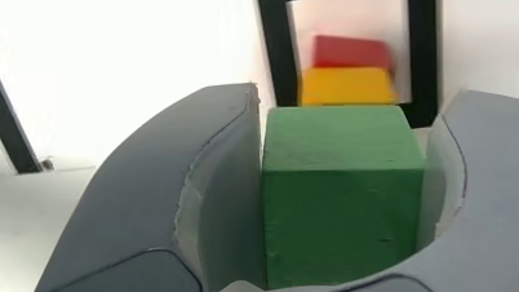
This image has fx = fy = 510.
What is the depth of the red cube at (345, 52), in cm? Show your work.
Actual size ~ 4.3 cm
Edges: (314, 49), (392, 58)
Size in the image = sqrt((392 - 314)**2 + (58 - 49)**2) = 79 px
Distance = focal length * actual size / size in the image = 510 * 4.3 / 79 = 27.8 cm
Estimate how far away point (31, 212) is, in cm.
36.9
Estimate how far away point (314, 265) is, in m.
0.125
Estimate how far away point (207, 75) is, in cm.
30.2
